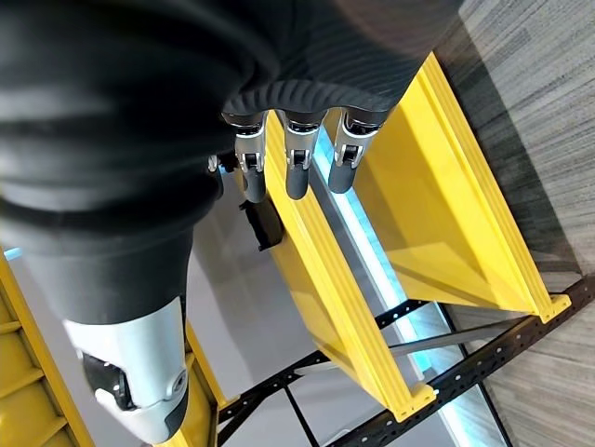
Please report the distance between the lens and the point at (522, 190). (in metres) 0.662 m
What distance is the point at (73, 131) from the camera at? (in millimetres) 44 mm
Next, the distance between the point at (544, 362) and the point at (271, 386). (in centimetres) 77.5 cm
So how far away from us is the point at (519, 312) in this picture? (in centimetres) 59.0 cm
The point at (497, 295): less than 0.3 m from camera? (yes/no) no
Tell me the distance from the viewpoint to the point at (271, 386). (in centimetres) 89.7 cm
